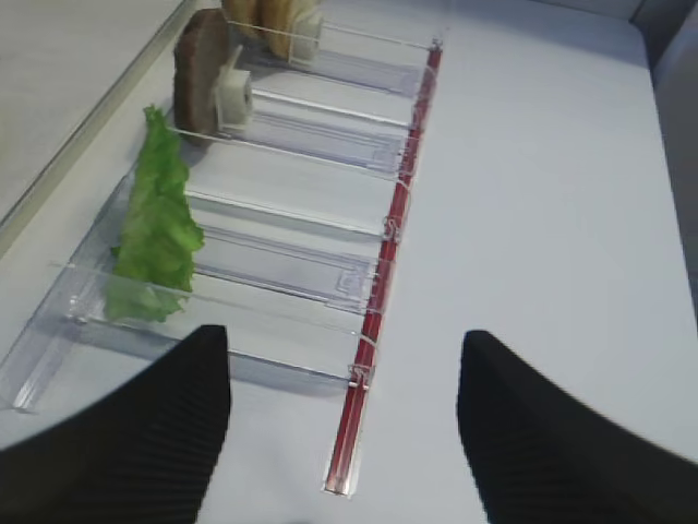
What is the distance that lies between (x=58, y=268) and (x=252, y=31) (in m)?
0.23

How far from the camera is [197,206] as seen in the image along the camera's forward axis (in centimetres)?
36.5

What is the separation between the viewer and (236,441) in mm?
276

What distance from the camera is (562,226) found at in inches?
15.12

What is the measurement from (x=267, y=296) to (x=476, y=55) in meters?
0.32

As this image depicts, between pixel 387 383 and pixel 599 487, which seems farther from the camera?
pixel 387 383

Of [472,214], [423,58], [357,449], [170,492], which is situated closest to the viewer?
[170,492]

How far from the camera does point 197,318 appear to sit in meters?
0.32

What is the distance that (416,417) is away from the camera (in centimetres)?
29.2

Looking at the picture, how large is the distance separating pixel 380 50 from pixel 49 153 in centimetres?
28.7

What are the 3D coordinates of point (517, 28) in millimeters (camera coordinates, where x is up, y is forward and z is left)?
(215, 532, -164)

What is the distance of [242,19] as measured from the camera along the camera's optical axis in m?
0.41

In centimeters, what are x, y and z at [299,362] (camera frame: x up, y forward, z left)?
(-6.7, 30.4, 3.0)

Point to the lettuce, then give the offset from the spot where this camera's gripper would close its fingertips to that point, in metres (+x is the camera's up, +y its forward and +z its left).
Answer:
[153, 230], offset (0.033, 0.149, 0.100)

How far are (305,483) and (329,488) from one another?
0.01 m

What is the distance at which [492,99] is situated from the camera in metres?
0.46

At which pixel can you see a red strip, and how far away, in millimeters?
[375,318], 325 millimeters

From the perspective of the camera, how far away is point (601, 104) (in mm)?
473
